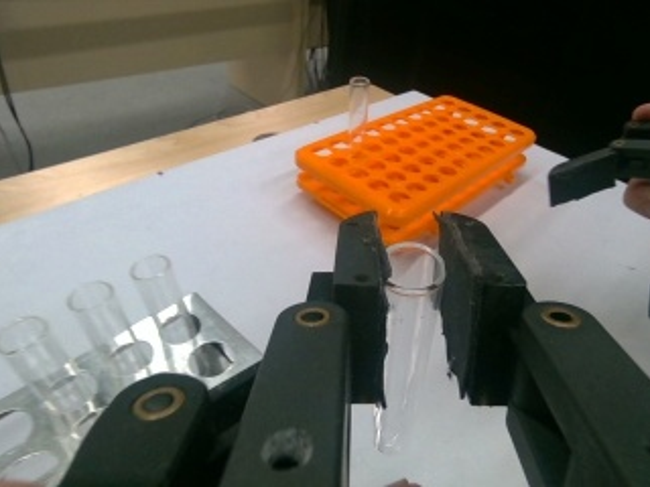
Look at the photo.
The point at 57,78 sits 138cm from the camera.
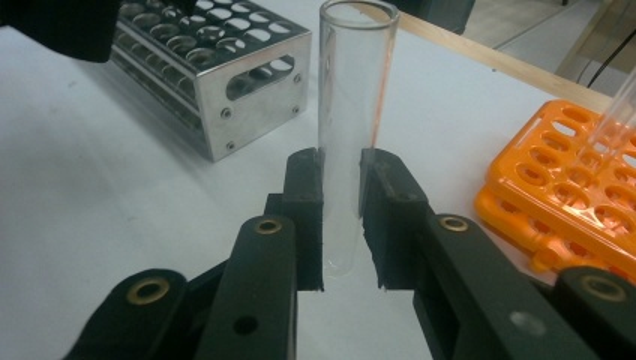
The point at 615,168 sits 20cm from the camera.
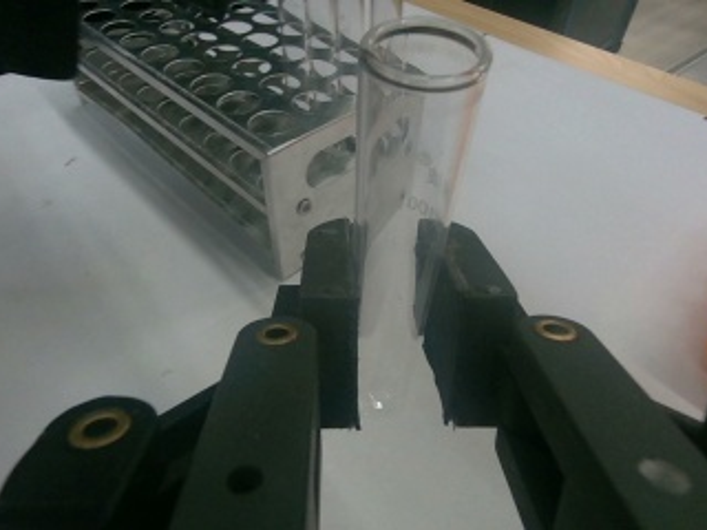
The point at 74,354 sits 21cm from the camera.
